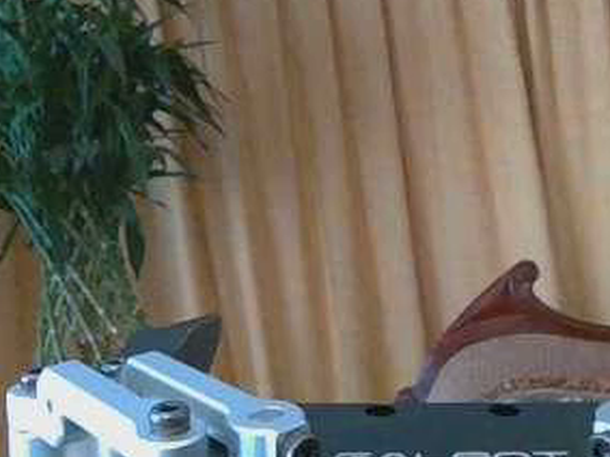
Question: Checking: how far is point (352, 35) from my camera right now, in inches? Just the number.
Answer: 101

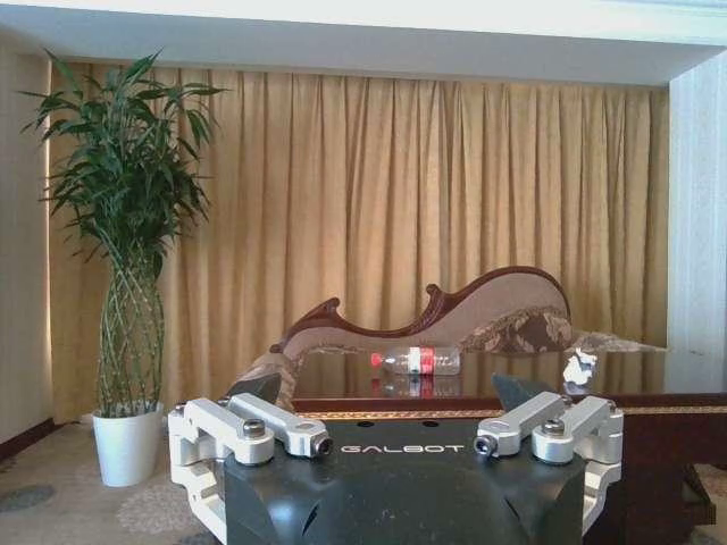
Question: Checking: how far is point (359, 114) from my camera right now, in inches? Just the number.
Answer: 119

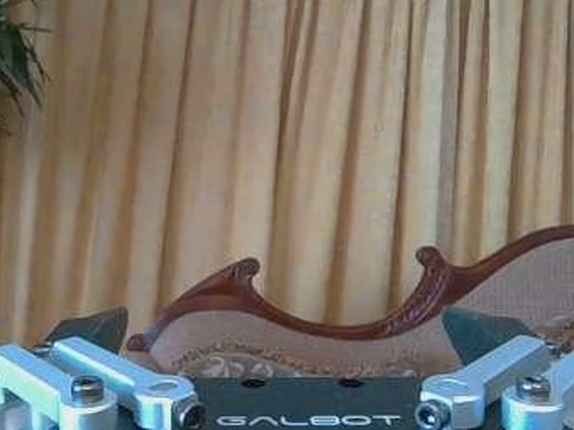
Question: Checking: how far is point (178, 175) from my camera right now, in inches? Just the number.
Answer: 102

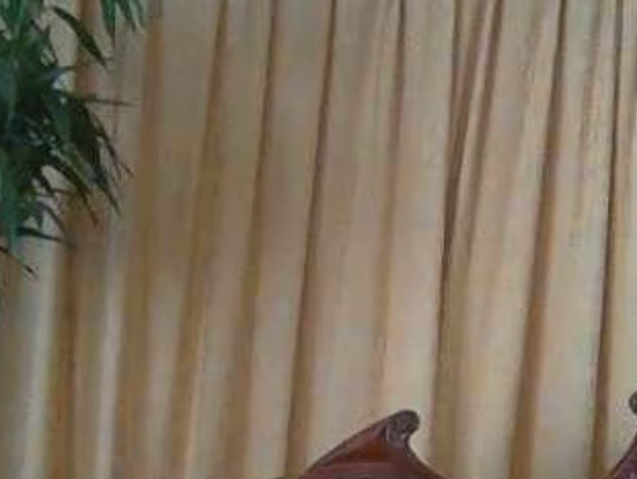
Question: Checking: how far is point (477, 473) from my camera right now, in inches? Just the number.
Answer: 90

